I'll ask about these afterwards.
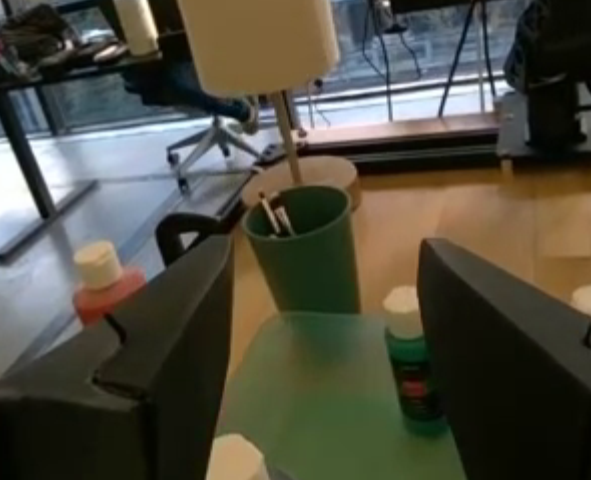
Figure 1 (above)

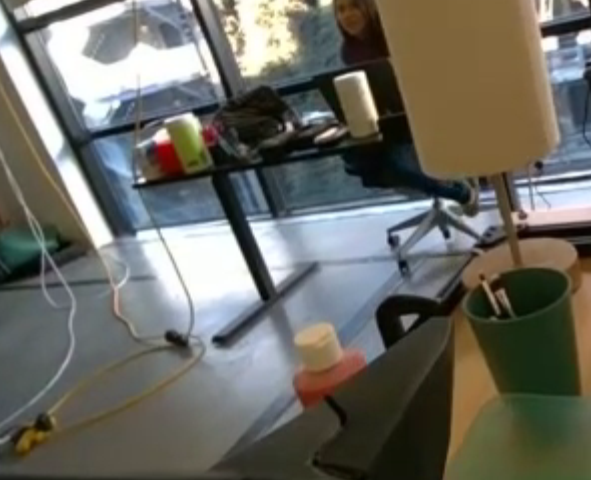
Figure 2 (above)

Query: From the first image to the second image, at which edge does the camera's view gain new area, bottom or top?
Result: top
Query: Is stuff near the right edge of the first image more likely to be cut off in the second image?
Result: yes
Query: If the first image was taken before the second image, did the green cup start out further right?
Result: no
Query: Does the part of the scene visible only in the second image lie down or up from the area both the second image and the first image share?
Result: up
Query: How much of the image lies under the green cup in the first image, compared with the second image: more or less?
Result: more
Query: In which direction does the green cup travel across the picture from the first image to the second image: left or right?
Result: right
